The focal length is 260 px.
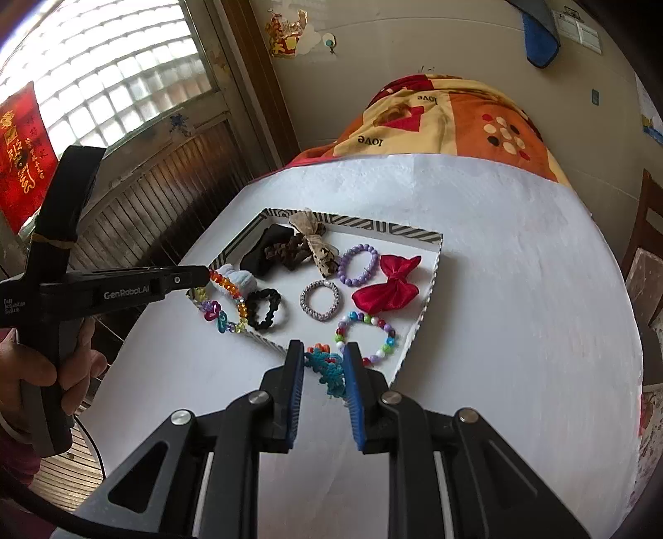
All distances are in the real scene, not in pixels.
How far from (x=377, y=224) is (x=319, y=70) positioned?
2.052 ft

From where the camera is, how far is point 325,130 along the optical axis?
76.9cm

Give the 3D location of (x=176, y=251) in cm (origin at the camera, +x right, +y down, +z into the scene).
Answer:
(-37.7, -8.3, 58.7)

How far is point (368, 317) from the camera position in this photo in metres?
0.30

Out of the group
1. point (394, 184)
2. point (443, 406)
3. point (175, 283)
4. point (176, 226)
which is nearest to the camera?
point (175, 283)

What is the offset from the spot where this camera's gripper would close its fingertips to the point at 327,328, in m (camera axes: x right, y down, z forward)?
(0.008, 0.020, 0.181)

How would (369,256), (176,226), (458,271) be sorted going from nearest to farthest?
(458,271) → (369,256) → (176,226)

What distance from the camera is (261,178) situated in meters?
0.59

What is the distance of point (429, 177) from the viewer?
1.288 ft

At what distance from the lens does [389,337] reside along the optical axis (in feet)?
0.90

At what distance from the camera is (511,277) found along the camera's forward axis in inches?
11.21

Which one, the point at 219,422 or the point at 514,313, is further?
the point at 514,313

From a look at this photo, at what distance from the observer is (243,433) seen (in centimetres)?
6.1

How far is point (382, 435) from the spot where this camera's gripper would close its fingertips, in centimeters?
6.6

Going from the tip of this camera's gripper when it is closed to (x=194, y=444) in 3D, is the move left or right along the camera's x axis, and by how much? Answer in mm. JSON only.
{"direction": "left", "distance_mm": 41}

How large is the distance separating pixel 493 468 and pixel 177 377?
37.9cm

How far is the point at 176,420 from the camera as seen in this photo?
0.208 feet

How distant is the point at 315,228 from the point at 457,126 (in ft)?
1.34

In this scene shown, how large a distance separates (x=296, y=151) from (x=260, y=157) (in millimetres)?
161

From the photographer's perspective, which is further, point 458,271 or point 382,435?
point 458,271

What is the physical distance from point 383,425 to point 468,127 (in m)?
0.60

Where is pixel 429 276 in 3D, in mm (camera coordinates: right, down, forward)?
(148, -9, 322)

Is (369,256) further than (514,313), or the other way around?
(369,256)

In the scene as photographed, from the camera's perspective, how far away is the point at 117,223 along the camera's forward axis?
419mm

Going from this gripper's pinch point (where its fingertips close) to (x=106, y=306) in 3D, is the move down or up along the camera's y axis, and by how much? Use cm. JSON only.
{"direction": "up", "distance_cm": 2.4}

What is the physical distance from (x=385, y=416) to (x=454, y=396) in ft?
0.65

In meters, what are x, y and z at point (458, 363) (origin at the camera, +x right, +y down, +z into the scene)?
(0.152, 0.088, 0.239)
